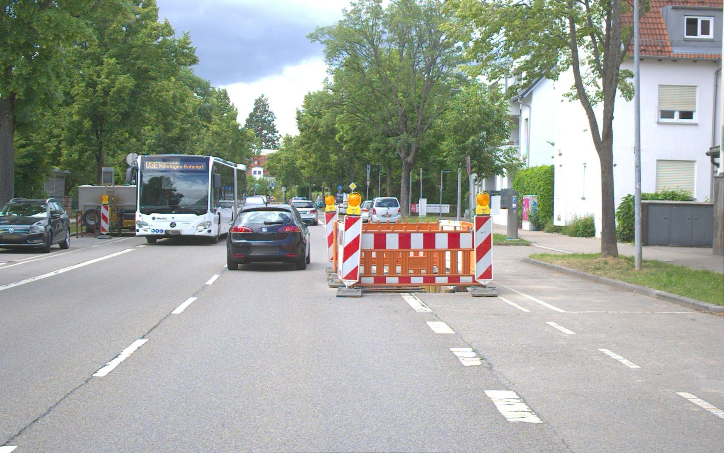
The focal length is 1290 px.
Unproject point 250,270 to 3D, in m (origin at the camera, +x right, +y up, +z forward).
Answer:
(-2.36, -1.05, 28.11)

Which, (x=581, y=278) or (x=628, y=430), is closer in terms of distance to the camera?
(x=628, y=430)

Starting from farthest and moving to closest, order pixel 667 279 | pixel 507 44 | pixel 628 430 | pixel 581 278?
pixel 507 44 → pixel 581 278 → pixel 667 279 → pixel 628 430

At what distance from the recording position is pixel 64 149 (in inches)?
2347

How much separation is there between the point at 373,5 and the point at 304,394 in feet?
229

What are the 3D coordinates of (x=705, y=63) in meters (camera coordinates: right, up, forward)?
(12.47, 5.68, 46.60)

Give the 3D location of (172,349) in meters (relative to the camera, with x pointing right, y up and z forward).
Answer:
(-1.94, -1.31, 13.33)

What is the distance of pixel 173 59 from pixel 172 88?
7.59 feet

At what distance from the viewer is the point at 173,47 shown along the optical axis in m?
60.0

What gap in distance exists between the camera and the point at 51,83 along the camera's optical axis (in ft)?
143

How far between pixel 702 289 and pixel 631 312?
3.40m

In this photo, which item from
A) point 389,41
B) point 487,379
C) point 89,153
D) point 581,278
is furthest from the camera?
point 389,41

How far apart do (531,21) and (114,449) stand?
19890mm

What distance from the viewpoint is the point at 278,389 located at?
10.6m

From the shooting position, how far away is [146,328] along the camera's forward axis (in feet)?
51.0

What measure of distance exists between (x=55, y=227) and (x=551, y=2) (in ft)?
50.6

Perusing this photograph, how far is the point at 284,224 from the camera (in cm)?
2727

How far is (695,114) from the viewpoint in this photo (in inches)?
1943

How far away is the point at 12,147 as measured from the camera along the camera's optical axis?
45.3 meters

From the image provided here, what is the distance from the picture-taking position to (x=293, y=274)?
26.9m

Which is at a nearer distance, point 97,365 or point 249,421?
point 249,421

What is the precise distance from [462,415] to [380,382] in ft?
5.96

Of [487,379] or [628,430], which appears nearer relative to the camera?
[628,430]
